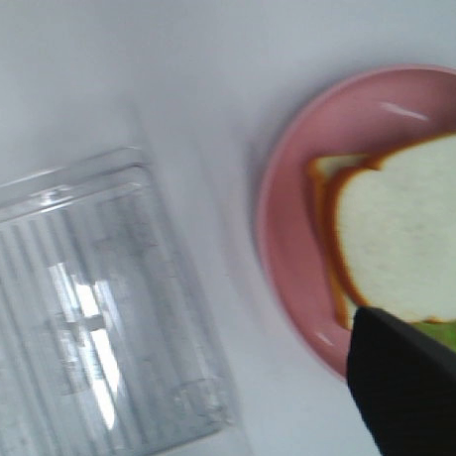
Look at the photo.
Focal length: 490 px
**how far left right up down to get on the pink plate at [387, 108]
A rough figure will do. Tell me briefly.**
Adjust 0.15 m right and 0.02 m up.

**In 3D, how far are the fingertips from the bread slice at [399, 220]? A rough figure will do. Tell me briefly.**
I'd put it at 0.24 m.

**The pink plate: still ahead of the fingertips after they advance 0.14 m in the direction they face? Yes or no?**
Yes

